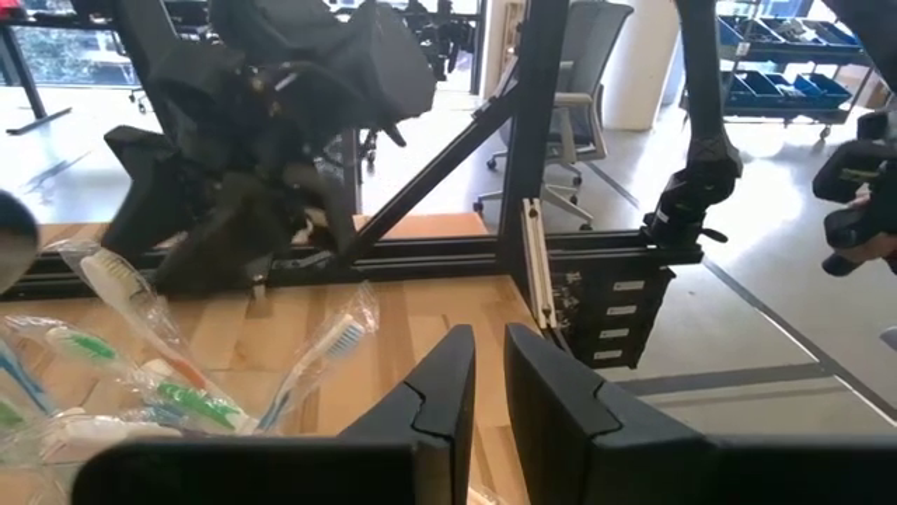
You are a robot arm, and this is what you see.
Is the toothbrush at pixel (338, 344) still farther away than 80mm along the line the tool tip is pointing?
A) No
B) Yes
B
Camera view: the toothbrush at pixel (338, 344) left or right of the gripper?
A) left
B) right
A
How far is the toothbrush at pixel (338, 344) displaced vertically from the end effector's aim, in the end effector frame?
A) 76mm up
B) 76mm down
B
